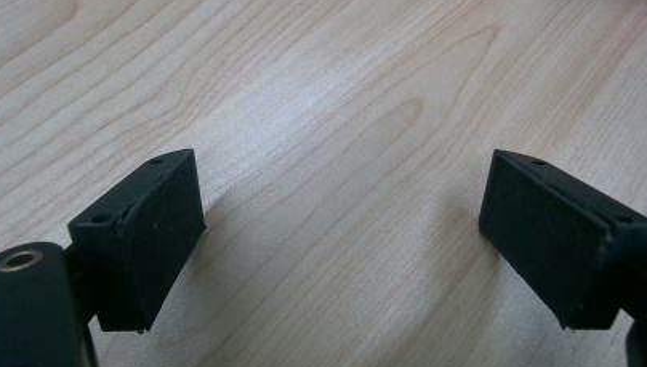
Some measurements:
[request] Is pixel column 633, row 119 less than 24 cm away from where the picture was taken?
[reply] yes
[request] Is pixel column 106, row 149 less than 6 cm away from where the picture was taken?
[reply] no
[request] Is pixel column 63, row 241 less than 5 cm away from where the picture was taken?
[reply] no
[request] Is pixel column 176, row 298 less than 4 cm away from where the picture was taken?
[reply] no
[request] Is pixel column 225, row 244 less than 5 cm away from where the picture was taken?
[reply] no
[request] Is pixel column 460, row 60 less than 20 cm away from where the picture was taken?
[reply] yes
